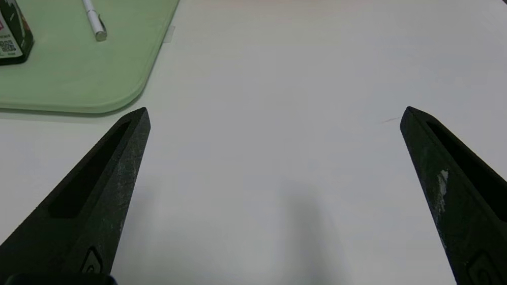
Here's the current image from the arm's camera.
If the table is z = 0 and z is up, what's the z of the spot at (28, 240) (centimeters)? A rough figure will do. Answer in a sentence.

Its height is 12cm.

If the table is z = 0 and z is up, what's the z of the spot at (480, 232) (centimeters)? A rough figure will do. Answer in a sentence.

It's 11cm up.

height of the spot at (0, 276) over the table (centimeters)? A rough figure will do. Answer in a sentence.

Its height is 12cm.

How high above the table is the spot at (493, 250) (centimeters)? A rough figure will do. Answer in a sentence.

Its height is 11cm.

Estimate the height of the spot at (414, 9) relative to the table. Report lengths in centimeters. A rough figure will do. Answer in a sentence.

Its height is 0cm.

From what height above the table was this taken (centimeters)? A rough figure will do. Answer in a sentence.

It's 18cm up.

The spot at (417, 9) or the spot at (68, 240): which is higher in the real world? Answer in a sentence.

The spot at (68, 240) is higher.

